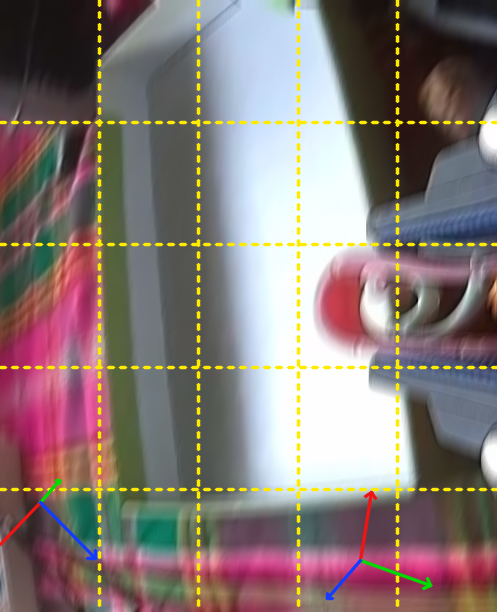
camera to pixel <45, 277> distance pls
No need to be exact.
~406 mm

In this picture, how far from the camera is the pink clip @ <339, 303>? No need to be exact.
~121 mm

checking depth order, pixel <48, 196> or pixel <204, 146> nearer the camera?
pixel <204, 146>

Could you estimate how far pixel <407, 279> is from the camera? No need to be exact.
~115 mm

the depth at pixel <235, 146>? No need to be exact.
~258 mm

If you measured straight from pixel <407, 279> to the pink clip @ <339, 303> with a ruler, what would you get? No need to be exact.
~16 mm

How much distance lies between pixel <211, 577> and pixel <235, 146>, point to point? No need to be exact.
~198 mm

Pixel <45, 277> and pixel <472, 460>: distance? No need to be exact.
~336 mm

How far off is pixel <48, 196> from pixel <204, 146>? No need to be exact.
~197 mm

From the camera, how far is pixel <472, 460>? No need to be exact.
~160 mm

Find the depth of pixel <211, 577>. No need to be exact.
~238 mm

